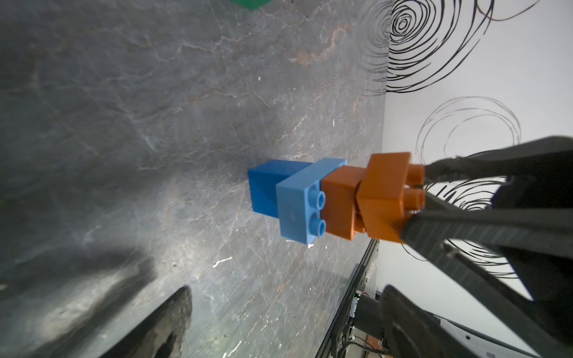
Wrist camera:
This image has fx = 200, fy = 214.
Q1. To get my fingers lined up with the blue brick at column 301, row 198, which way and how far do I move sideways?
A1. 0.009 m to the right.

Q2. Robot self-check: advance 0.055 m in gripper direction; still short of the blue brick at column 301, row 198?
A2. No.

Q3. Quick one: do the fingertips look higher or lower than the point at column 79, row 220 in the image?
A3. Lower.

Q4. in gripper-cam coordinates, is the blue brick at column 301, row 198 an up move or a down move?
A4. Up.

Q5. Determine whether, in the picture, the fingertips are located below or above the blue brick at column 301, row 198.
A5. Below.

